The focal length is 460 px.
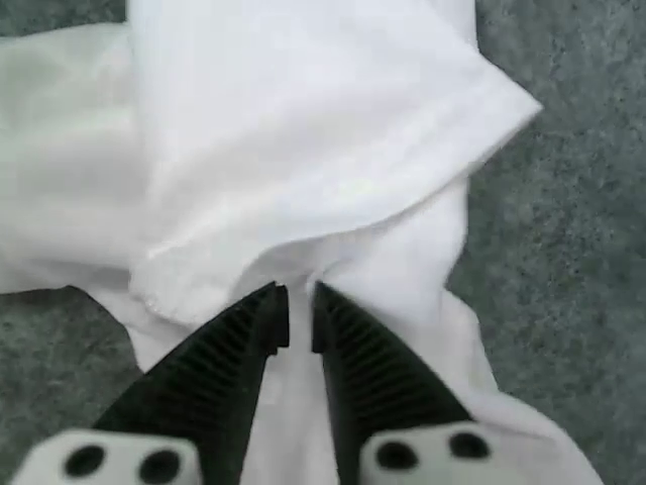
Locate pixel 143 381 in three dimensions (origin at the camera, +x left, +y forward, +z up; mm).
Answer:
(35, 94, -30)

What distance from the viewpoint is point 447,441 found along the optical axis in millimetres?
77

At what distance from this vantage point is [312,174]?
0.14 metres

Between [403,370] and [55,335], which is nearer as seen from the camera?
[403,370]

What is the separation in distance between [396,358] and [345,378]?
1.3cm

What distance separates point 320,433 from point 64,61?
14.7 cm

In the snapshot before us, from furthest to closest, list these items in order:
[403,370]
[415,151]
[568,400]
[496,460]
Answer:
[568,400] → [415,151] → [403,370] → [496,460]

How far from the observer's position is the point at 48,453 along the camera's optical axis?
0.07 m

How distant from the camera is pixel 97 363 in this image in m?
0.16

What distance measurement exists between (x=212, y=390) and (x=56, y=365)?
0.09 m

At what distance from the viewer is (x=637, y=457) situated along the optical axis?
17.8 centimetres

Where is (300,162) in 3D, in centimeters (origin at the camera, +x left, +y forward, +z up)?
(0.5, 14.3, 2.3)

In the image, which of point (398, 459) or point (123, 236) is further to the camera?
point (123, 236)

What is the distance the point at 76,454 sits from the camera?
0.241ft

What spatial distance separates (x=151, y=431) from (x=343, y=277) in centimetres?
7.5

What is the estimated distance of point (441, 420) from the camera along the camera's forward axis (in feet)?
0.28

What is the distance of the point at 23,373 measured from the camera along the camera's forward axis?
0.16 metres

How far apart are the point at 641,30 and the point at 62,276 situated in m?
0.22

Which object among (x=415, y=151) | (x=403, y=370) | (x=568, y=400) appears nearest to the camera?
(x=403, y=370)

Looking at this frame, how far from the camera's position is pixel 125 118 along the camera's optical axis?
5.52 inches

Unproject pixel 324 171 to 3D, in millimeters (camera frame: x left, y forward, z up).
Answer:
(-2, 143, 20)

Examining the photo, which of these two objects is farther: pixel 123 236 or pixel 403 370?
pixel 123 236
